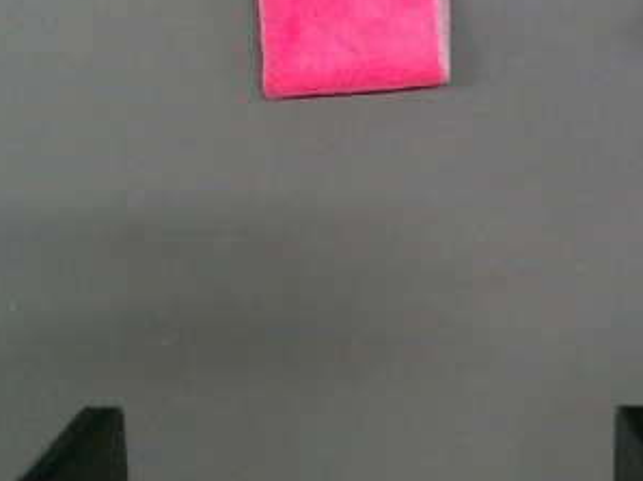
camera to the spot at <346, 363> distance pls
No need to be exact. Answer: 610 millimetres
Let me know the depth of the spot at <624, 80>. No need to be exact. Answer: 527 millimetres
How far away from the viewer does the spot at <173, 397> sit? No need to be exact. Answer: 636 millimetres
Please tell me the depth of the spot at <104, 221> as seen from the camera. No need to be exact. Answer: 605 millimetres
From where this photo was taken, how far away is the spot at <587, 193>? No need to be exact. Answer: 551 millimetres
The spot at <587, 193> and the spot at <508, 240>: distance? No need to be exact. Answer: 63 millimetres
